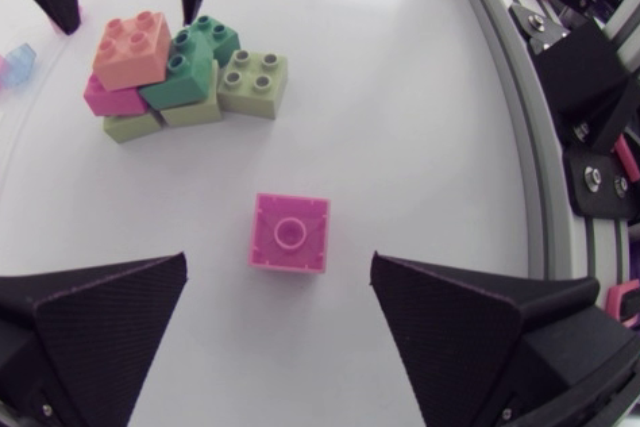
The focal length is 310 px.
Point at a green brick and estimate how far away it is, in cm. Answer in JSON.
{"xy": [253, 83], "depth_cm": 15.1}
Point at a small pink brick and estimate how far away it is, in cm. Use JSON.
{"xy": [120, 103], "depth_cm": 13.9}
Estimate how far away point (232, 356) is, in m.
0.128
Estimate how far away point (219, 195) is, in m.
0.155
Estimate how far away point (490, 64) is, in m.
0.180
